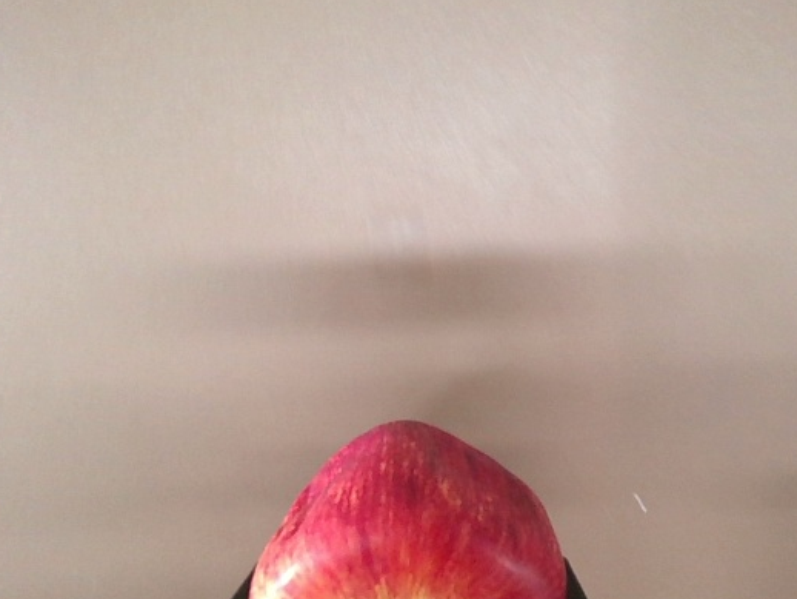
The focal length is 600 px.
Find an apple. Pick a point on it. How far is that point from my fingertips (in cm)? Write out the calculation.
Where the fingertips would meet: pixel (415, 583), depth ≈ 16.4 cm
Apple: pixel (408, 590), depth ≈ 11.0 cm
Forward = object depth − fingertip depth = 11.0 − 16.4 = -5.4 cm
Right of the fingertips ≈ 0.2 cm
Down from the fingertips ≈ -1.9 cm
Distance = √(forward² + right² + down²) = √((-5.4)² + 0.2² + (-1.9)²) = 5.7 cm
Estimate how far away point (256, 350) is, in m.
0.26
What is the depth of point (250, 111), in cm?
23.8
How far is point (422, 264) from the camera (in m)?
0.25
